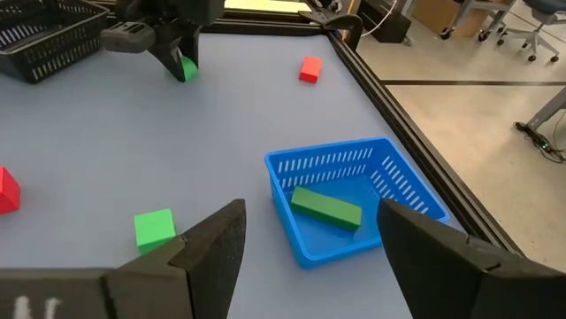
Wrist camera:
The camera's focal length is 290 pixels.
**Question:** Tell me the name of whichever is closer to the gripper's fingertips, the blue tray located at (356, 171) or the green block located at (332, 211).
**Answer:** The green block

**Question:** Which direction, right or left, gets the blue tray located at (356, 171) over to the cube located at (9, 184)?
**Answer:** Left

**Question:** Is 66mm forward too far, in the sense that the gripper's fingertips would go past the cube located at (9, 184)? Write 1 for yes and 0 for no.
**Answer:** 0

